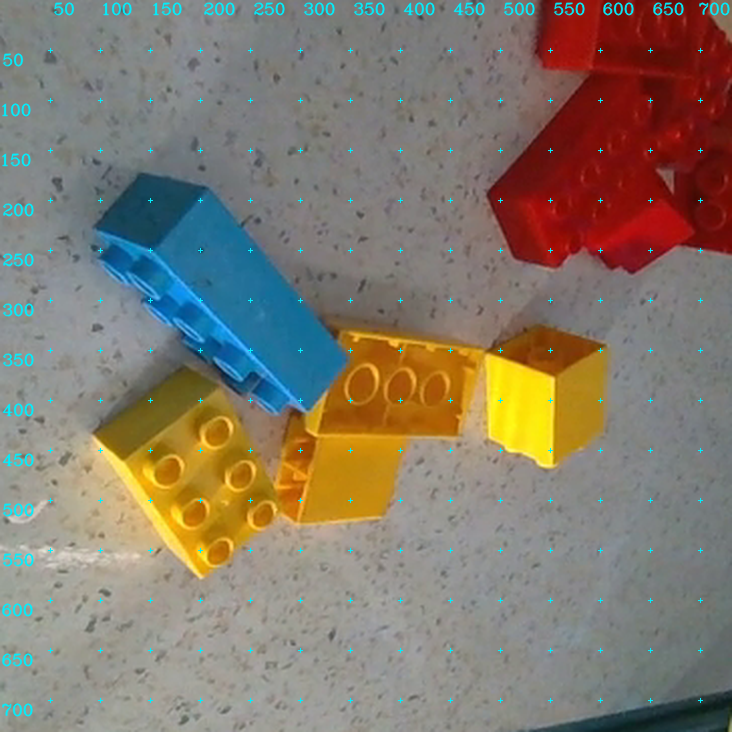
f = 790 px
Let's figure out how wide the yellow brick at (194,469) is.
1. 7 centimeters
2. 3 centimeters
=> 2. 3 centimeters
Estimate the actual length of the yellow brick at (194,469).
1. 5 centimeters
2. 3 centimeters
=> 1. 5 centimeters
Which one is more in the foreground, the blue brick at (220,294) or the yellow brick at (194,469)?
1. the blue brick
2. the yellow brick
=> 1. the blue brick
